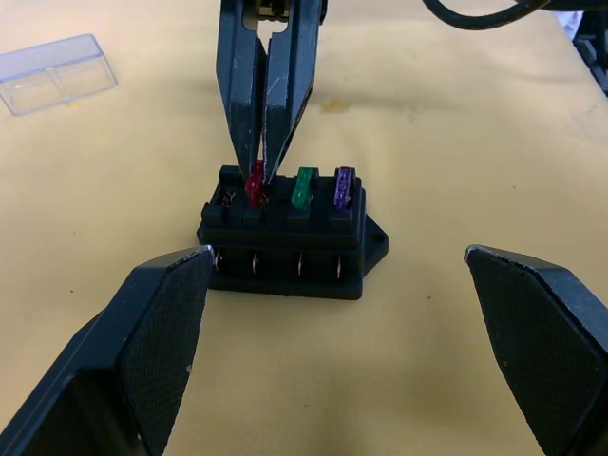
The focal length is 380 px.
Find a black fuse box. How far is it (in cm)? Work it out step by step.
Position in the image: (275, 249)
Edges: (200, 225), (388, 238)
Span in pixels = √((388 - 200)² + (238 - 225)²) = 188 px
True span ≈ 7.5 cm
Depth = focal length · true span / span in pixels = 380 · 7.5 / 188 = 15.2 cm
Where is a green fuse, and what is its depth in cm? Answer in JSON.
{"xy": [302, 194], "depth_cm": 13.4}
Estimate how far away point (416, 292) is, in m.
0.147
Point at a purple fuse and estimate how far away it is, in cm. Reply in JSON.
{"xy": [345, 173], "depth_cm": 13.6}
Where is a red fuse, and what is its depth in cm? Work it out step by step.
Position in the image: (254, 187)
Edges: (254, 165), (254, 207)
Span in pixels = 207 - 165 = 42 px
True span ≈ 1.6 cm
Depth = focal length · true span / span in pixels = 380 · 1.6 / 42 = 14.5 cm
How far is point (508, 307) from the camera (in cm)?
8.2
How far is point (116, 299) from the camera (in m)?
0.066
